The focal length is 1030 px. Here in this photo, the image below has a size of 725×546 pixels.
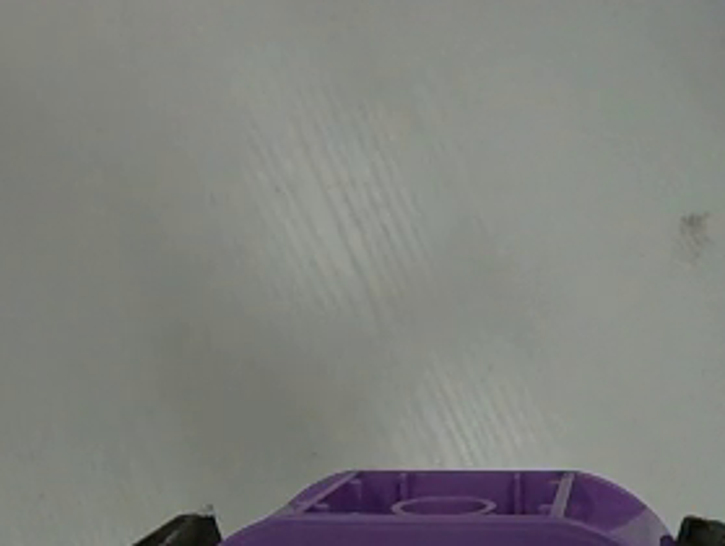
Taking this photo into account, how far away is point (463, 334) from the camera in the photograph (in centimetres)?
38.1

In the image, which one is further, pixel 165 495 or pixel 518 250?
pixel 518 250

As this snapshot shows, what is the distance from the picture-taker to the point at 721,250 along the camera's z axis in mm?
403

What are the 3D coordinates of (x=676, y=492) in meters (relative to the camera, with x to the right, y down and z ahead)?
(0.115, 0.080, 0.361)

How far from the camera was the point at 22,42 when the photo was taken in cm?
41.8

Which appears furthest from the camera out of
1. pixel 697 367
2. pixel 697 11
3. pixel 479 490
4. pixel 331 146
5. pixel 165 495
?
pixel 697 11

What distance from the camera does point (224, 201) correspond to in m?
0.40

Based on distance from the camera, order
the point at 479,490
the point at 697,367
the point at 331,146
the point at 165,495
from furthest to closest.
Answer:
the point at 331,146 > the point at 697,367 > the point at 165,495 > the point at 479,490

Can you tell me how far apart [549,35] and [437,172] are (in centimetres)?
8.4

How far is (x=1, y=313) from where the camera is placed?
37.2 cm

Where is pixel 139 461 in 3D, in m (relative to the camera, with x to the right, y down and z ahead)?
(-0.076, 0.065, 0.353)

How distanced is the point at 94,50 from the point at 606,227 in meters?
0.21

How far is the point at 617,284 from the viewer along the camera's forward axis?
0.39 m

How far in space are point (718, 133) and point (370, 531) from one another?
0.36 meters

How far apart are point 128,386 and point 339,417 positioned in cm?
7.4

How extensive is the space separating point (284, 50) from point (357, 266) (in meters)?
0.10

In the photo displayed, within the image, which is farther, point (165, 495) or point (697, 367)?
point (697, 367)

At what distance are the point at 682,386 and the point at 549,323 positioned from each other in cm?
5.6

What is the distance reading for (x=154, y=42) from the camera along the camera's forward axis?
1.384ft

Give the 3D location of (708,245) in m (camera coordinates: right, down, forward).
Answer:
(0.138, -0.011, 0.403)

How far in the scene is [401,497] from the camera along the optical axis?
0.14 m

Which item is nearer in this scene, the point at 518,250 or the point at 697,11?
the point at 518,250

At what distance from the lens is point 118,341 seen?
37.0 cm
